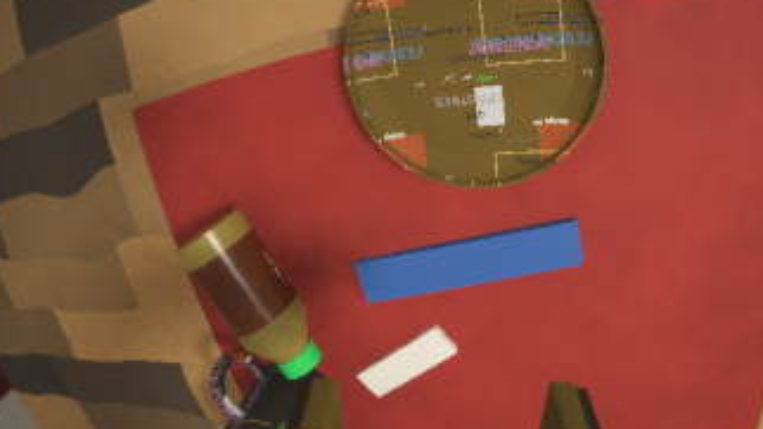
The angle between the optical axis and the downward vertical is 24 degrees.
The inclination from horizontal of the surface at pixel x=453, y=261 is 0 degrees.
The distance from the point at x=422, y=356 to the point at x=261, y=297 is 11.9cm.
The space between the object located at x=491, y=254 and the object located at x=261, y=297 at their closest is 4.1cm.
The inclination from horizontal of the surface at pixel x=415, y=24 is 0 degrees.
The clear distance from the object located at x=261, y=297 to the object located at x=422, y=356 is 3.7cm.
